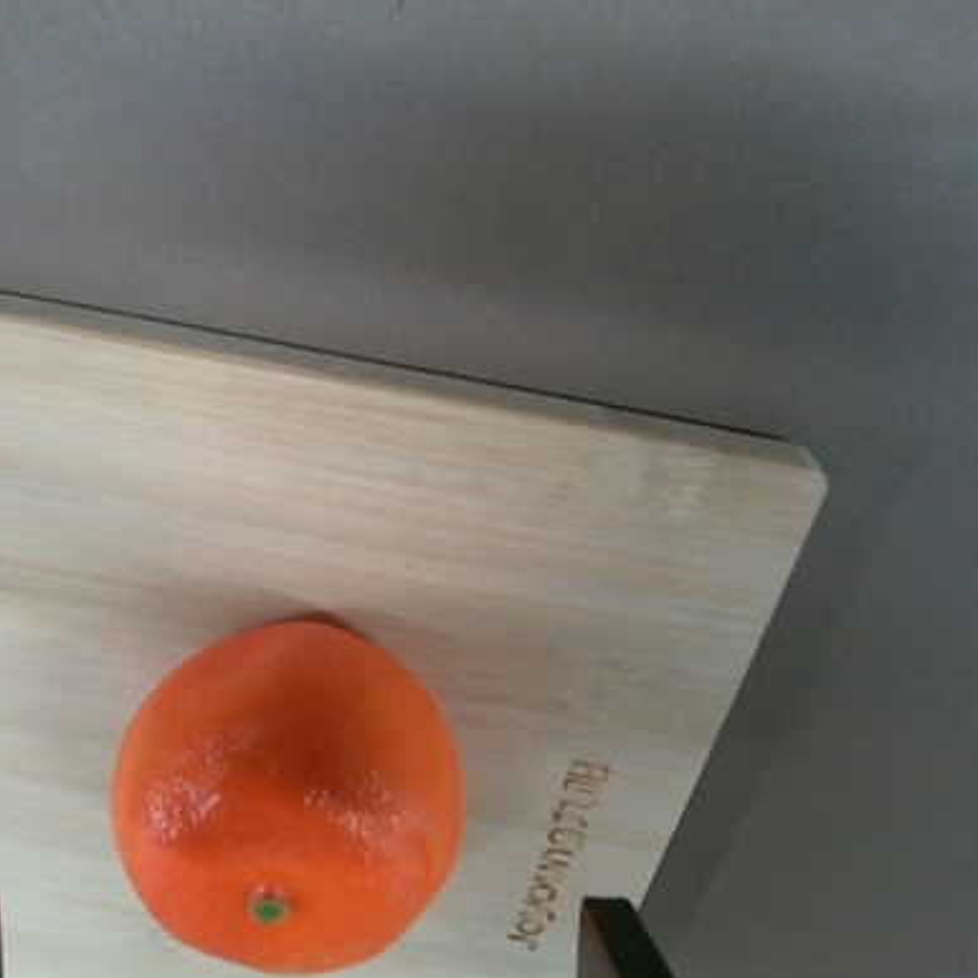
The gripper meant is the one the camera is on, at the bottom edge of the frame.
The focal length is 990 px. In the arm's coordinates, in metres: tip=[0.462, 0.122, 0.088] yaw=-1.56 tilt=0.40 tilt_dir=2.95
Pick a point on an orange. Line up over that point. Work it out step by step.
Orange: at (287, 796)
Spot straight below the gripper: (309, 840)
Error right in the picture ≈ -0.004 m
Error up in the picture ≈ 0.009 m
Picture right, in the arm's axes = (cos(yaw), sin(yaw)) = (cos(-1.56), sin(-1.56)) = (0.011, -1.000)
Picture up, in the arm's axes = (-sin(yaw), cos(yaw)) = (1.000, 0.011)
Move = error right × picture right + error up × picture up = -0.004 × (0.011, -1.000) + 0.009 × (1.000, 0.011) = (0.009, 0.004) m
Goal = tip + move = (0.462, 0.122) + (0.009, 0.004) = (0.471, 0.126) m
Distance to move = √(0.009² + 0.004²) = 0.010 m
Already lined up (within 0.02 m)? 0.010 < 0.02, so yes
